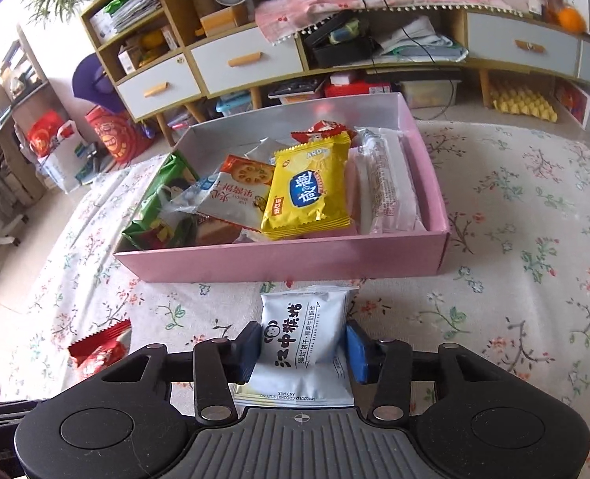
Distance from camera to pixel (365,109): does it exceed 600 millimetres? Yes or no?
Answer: no
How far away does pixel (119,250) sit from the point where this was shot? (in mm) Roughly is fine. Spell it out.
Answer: two hundred sixteen millimetres
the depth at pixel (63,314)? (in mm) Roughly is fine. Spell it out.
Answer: two hundred forty-nine millimetres
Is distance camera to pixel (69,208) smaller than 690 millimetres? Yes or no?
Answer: no
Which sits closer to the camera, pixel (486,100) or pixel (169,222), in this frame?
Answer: pixel (169,222)
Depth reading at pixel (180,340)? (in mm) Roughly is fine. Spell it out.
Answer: one hundred ninety-five millimetres
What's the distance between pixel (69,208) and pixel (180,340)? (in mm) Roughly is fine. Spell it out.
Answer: one thousand six hundred six millimetres
